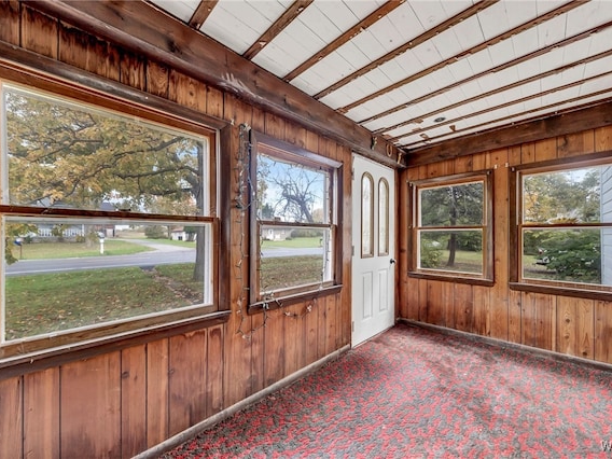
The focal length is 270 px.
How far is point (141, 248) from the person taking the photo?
1.69 meters

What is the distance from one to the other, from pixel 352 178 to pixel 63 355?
2.74 m

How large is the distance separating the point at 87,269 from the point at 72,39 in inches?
45.5

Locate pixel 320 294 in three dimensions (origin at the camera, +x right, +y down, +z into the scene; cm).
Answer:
(15, 64, 270)

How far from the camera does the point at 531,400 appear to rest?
81.1 inches

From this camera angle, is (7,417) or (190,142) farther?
(190,142)

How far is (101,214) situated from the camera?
5.01 ft

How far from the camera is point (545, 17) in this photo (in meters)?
1.43

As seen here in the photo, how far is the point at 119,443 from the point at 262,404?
92 cm

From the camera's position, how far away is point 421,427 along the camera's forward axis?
1.82m

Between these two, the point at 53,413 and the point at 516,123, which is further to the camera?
the point at 516,123

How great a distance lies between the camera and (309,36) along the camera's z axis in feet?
5.43

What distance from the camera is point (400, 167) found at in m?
3.87

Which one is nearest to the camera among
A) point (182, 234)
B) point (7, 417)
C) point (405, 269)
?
point (7, 417)

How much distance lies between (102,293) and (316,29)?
192cm

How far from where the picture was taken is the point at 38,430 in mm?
1334

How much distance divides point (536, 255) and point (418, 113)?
206 cm

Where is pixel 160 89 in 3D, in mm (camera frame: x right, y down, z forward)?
(-870, -838, 1695)

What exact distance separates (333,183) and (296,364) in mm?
1813

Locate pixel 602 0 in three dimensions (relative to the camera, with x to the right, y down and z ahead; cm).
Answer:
(152, -117, 132)

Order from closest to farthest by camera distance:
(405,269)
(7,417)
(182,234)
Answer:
(7,417) → (182,234) → (405,269)

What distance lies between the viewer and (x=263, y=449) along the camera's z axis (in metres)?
1.68

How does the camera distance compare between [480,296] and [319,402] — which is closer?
[319,402]
